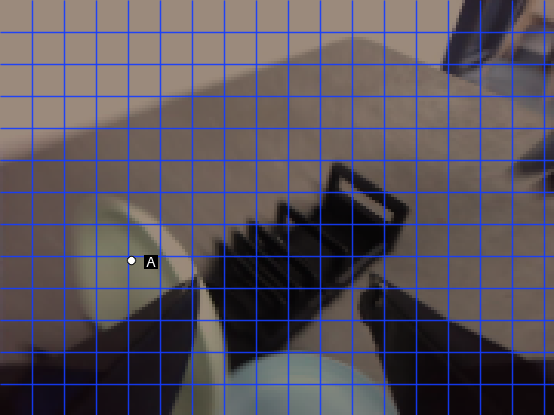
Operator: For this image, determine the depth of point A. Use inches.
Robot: ~13.6 inches
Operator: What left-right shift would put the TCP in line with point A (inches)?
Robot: left by 5.3 inches
